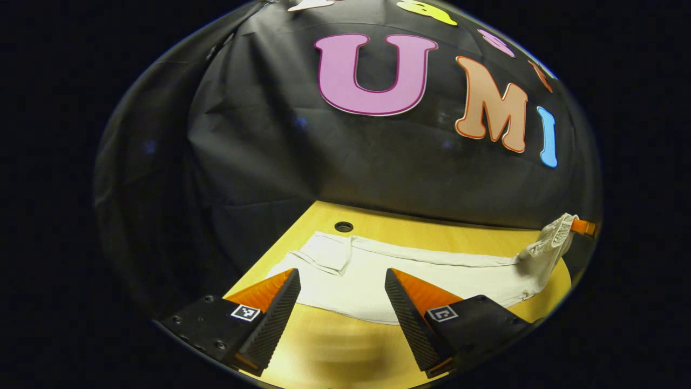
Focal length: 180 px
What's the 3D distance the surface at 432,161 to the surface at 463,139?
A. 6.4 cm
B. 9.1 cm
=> B
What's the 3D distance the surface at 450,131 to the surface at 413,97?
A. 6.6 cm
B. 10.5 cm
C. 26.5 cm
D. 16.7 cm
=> B
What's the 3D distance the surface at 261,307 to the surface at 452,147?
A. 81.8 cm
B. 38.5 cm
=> B
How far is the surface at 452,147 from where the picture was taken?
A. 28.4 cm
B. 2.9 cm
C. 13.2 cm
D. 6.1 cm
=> A
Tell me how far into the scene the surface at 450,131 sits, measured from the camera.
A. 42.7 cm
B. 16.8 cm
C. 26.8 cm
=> C
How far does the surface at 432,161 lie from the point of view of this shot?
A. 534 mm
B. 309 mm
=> B
